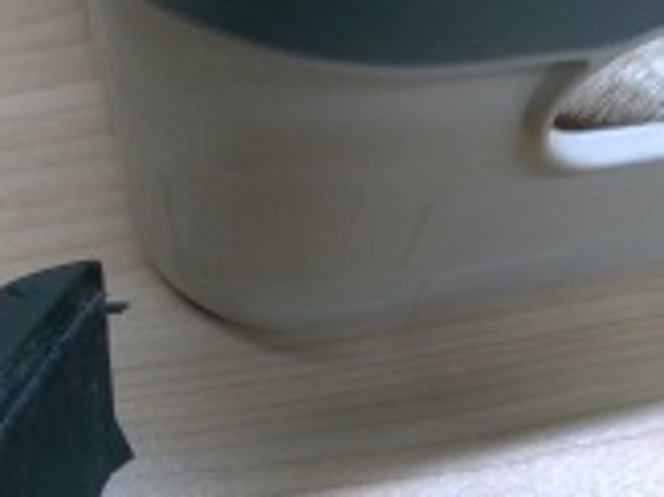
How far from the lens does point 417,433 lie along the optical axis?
0.500ft

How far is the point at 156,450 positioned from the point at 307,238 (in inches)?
1.77

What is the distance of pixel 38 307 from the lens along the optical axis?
0.087 metres

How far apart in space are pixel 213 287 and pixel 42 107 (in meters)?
0.062

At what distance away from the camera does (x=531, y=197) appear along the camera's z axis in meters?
0.131

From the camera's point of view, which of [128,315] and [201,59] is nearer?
[201,59]

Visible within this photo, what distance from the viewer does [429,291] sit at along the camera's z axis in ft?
0.506

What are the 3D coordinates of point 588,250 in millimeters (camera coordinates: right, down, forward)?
(45, 0, 157)

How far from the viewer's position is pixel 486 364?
16.3 cm

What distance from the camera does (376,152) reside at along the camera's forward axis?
11.0 centimetres

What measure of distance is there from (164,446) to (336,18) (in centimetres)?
8.5

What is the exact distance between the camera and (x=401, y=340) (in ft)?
0.534

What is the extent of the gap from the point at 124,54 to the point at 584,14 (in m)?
0.054

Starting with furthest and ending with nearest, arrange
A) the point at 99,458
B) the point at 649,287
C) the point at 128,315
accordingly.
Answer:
1. the point at 649,287
2. the point at 128,315
3. the point at 99,458

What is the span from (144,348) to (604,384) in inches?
3.32

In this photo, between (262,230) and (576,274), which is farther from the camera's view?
(576,274)

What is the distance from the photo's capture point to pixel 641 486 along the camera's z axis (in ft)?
0.503

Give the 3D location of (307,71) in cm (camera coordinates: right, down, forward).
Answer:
(-0.3, -1.9, 9.5)

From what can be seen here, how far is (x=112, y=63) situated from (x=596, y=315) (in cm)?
10.5

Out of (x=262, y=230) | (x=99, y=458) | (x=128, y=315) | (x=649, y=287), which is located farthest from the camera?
(x=649, y=287)

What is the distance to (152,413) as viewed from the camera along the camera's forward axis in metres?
0.147

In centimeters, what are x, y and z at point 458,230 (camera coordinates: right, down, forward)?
(1.9, -0.3, 13.4)
